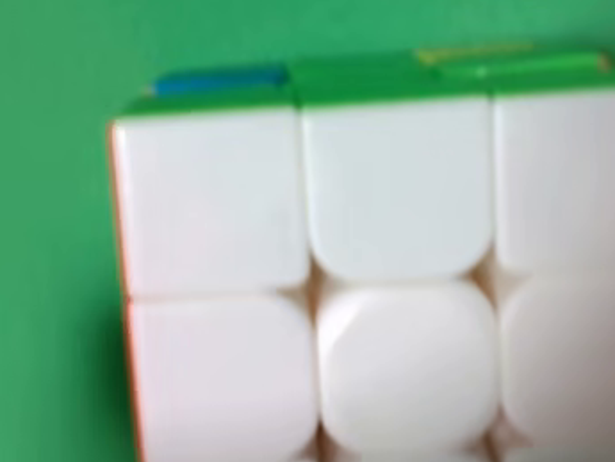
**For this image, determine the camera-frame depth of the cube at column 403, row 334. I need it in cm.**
Around 12.2 cm.

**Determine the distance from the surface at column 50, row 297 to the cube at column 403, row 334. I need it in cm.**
Around 7.3 cm.

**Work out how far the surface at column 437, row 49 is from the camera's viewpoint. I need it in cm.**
Around 16.6 cm.

